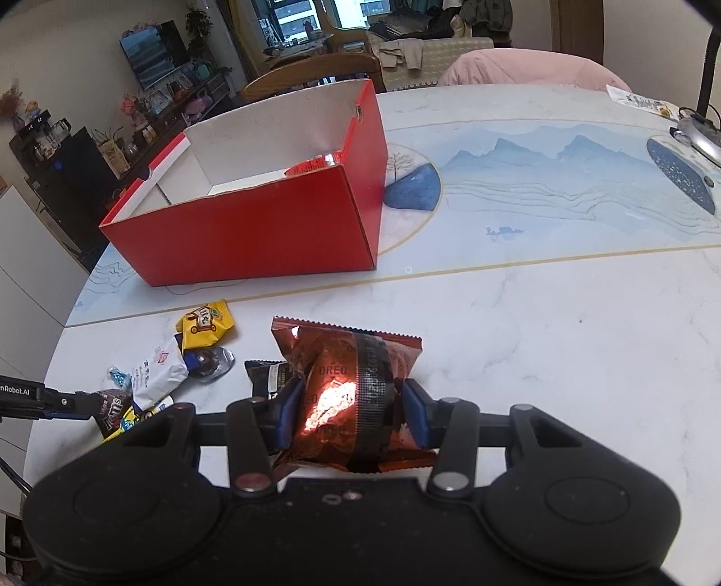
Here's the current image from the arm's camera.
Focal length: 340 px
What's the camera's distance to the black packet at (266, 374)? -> 8.6 in
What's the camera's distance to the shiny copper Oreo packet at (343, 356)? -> 5.3 in
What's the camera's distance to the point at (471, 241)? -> 11.3 in
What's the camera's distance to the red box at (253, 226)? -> 10.1 in
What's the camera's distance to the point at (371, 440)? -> 4.7 in
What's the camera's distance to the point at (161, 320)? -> 12.8 in
